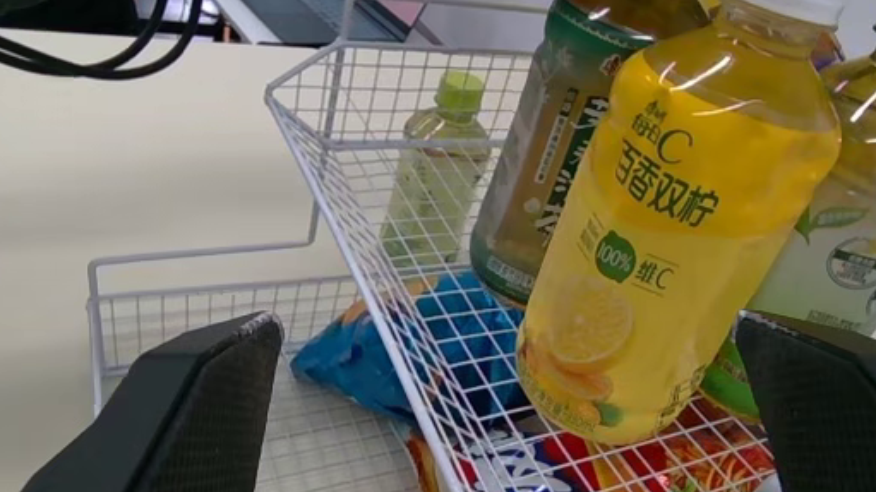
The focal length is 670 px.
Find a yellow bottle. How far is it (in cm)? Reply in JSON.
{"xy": [715, 146], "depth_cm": 16.3}
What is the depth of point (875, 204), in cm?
18.9
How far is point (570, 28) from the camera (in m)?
0.209
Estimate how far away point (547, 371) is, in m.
0.216
